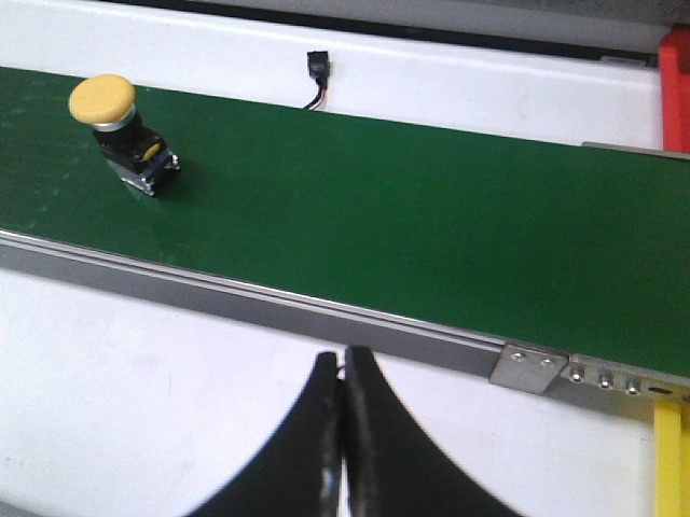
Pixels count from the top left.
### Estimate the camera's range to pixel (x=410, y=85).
49.8 centimeters

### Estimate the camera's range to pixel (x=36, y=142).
40.6 centimeters

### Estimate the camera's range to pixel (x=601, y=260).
31.3 centimeters

